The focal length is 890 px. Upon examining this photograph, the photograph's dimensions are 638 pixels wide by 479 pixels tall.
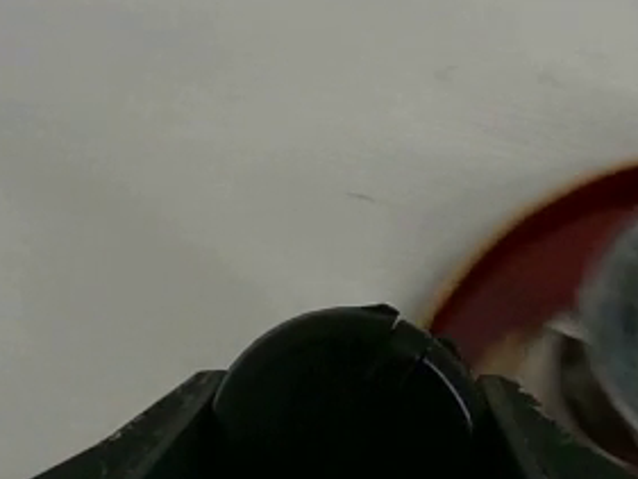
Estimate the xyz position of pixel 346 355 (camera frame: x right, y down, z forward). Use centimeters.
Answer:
(0.4, 1.6, 12.2)

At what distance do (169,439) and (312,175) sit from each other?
0.229 metres

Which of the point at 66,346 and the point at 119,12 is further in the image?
the point at 119,12

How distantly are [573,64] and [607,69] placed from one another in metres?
0.015

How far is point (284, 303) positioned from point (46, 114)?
0.111m

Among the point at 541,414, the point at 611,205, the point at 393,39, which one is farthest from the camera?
the point at 393,39

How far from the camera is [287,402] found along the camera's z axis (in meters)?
0.121

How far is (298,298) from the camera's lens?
0.316m

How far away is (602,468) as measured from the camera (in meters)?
0.095

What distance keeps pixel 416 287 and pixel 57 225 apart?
5.06 inches

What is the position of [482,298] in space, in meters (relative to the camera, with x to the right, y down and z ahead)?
(0.059, 0.021, 0.317)

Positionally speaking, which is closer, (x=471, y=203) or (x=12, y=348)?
(x=12, y=348)

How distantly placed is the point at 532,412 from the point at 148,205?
8.88 inches

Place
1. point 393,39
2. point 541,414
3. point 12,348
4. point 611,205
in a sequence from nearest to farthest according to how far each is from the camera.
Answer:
point 541,414
point 12,348
point 611,205
point 393,39

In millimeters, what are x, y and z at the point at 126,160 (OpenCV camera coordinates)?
(-69, -28, 327)

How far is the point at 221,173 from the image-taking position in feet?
1.083

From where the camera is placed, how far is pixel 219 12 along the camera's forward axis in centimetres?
35.5

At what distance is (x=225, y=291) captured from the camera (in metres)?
0.314

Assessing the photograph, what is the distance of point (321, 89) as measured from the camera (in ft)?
1.142

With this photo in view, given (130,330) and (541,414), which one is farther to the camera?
(130,330)

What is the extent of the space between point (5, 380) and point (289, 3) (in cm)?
18.0

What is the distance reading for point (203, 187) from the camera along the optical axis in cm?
32.7

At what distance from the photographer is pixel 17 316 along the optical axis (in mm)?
302
